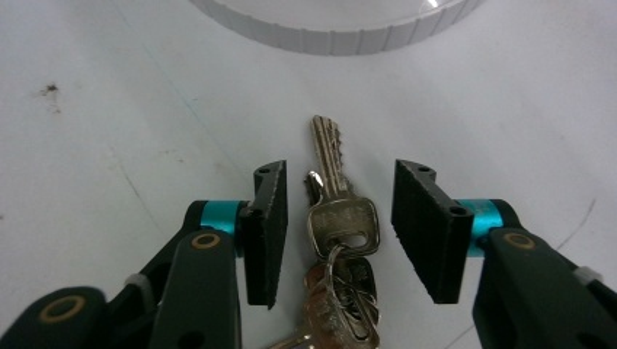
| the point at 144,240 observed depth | 11.6 cm |
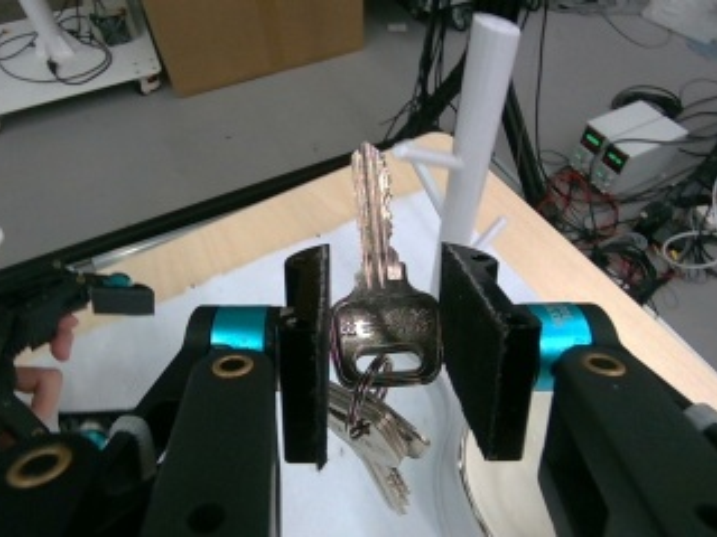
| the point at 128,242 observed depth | 133.0 cm |
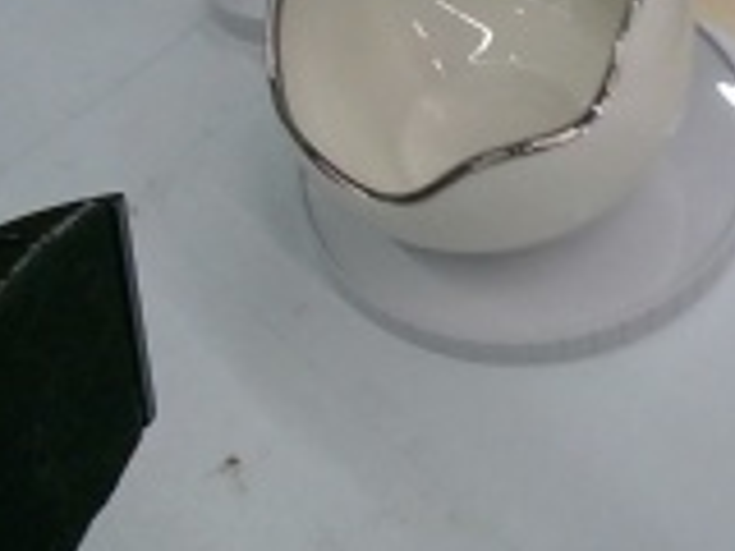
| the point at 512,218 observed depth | 28.2 cm |
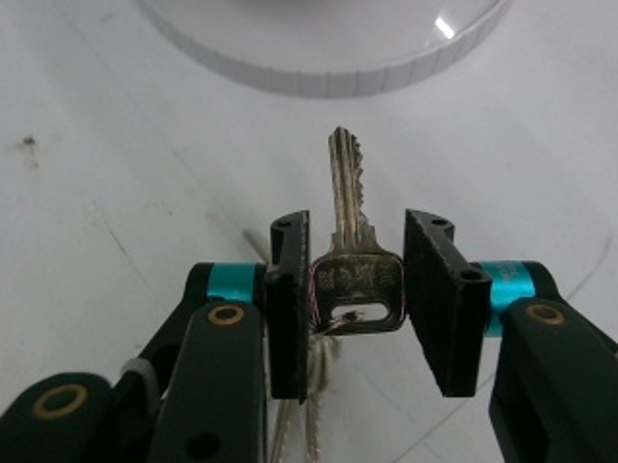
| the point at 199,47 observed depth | 15.2 cm |
